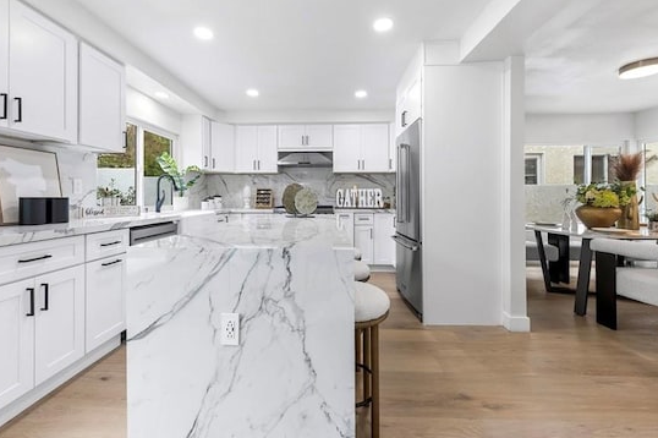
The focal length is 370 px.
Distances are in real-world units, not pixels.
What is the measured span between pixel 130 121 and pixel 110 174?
0.65 meters

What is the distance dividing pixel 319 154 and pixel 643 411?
4.67 m

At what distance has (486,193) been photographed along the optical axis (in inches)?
129

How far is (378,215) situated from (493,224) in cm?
249

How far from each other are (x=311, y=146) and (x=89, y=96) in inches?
137

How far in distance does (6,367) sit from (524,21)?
3519 mm

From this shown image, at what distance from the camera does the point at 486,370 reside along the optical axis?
8.06 feet

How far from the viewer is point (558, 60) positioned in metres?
3.82

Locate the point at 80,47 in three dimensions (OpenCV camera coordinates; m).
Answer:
(-1.77, -1.22, 2.57)

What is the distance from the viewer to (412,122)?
11.9ft

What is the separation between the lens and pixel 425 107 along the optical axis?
3272 mm

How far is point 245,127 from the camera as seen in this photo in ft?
19.1

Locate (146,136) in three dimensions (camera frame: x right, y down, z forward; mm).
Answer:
(-2219, -1004, 4433)

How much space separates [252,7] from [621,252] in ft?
11.2

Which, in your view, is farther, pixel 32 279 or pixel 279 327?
pixel 32 279

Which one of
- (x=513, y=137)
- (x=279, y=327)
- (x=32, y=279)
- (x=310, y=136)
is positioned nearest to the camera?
(x=279, y=327)

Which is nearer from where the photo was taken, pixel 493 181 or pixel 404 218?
pixel 493 181

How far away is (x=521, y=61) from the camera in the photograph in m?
3.09

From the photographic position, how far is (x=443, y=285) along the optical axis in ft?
10.9

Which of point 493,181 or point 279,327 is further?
point 493,181

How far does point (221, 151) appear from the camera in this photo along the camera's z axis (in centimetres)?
565

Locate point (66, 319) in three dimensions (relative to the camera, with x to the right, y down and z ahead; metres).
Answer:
(-1.51, 0.58, 2.12)

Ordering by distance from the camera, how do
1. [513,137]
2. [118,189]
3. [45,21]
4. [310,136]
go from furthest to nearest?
[310,136] → [118,189] → [513,137] → [45,21]
